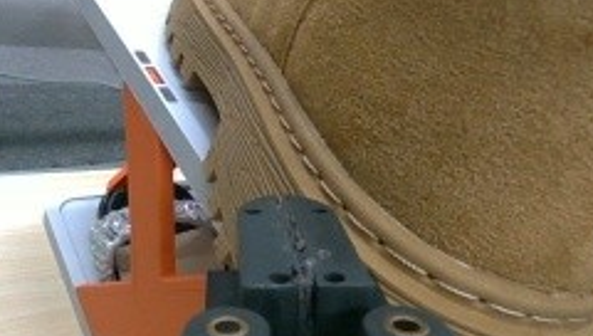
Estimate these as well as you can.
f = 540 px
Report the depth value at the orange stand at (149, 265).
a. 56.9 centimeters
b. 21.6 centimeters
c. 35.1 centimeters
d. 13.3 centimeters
b
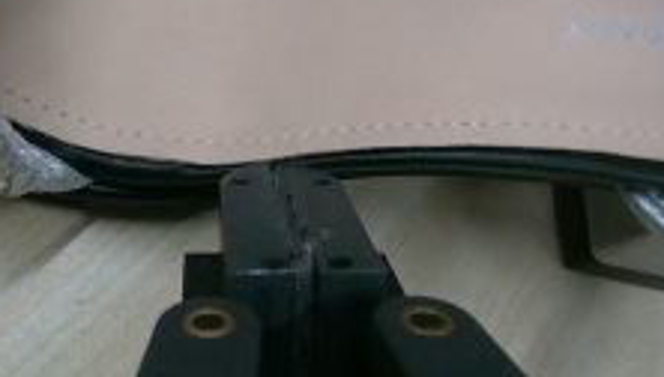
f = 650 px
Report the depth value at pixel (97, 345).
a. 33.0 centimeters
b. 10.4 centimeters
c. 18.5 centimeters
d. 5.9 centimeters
b
